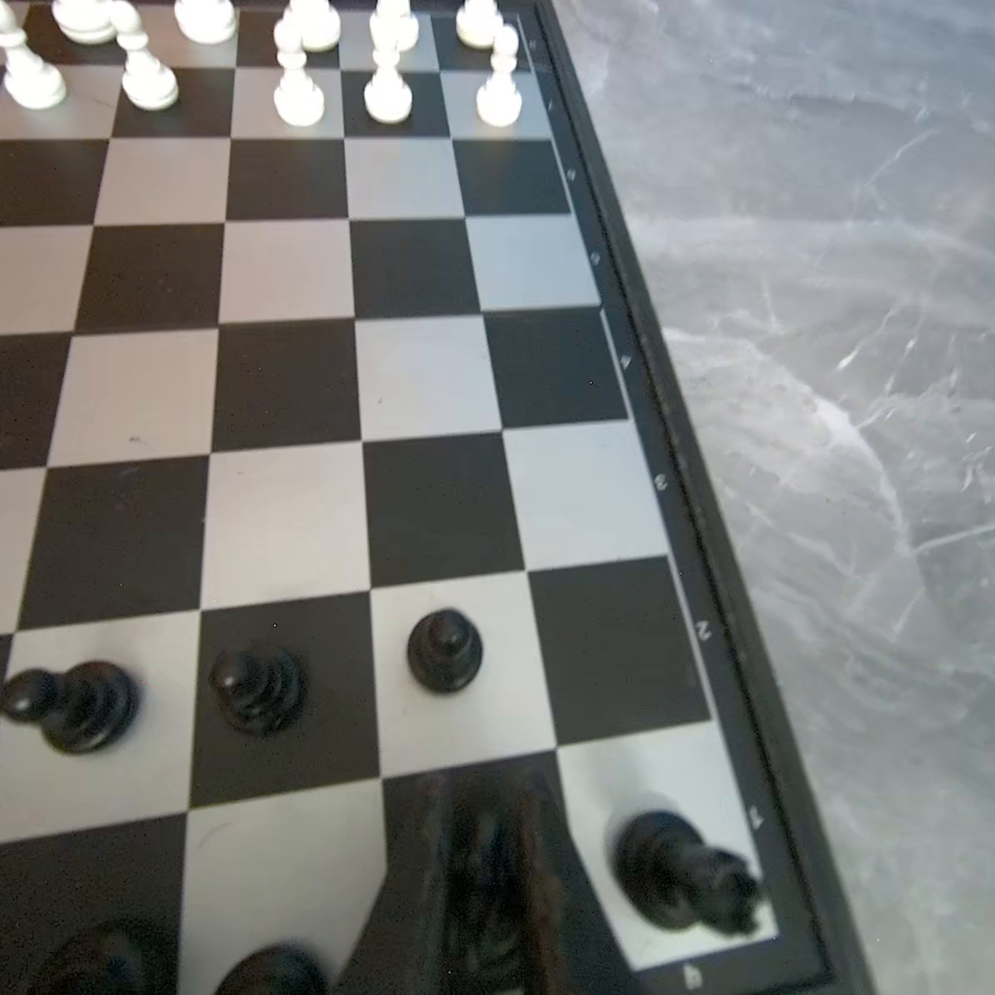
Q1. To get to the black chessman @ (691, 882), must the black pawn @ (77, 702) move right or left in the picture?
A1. Right

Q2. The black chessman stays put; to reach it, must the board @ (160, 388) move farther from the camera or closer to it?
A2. Closer

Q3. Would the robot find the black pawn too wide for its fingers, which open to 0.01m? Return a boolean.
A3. True

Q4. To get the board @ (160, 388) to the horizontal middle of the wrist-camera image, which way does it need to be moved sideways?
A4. Right

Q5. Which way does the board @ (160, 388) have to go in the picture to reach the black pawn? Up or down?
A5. Down

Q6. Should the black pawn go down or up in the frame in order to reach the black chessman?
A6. Down

